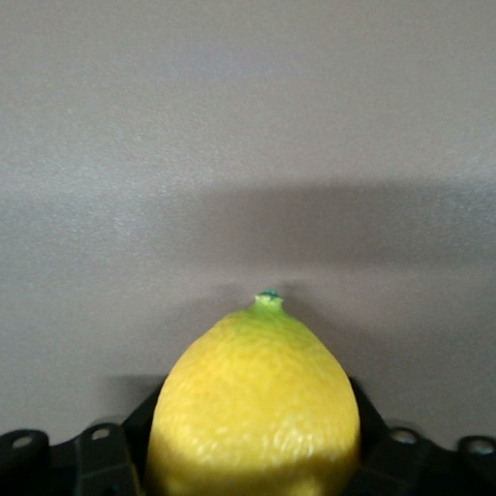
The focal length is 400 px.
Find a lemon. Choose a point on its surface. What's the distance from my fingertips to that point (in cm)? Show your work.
Where the fingertips would meet: pixel (262, 403), depth ≈ 16.4 cm
Lemon: pixel (255, 415), depth ≈ 9.4 cm
Ahead = object depth − fingertip depth = 9.4 − 16.4 = -7.0 cm
Right of the fingertips ≈ 0.3 cm
Down from the fingertips ≈ -2.4 cm
Straight-line distance = √(ahead² + right² + down²) = √((-7.0)² + 0.3² + (-2.4)²) = 7.4 cm
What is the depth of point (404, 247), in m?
0.145
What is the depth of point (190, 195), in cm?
14.2
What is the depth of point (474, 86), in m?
0.139
